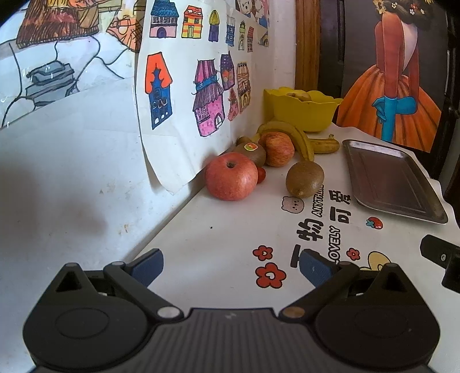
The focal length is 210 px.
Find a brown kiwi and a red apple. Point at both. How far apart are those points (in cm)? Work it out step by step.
Brown kiwi: pixel (305, 179), depth ≈ 28.6 cm
Red apple: pixel (231, 179), depth ≈ 27.1 cm
Gap across the image ≈ 10.3 cm
Depth gap = 28.6 - 27.1 = 1.5 cm
Straight-line distance = √(gap across the image² + depth gap²) = √(10.3² + 1.5²) = 10.4 cm
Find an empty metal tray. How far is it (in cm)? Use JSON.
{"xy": [391, 178], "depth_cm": 35.1}
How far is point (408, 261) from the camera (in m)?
0.19
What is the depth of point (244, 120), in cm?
42.3
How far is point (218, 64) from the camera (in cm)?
27.5
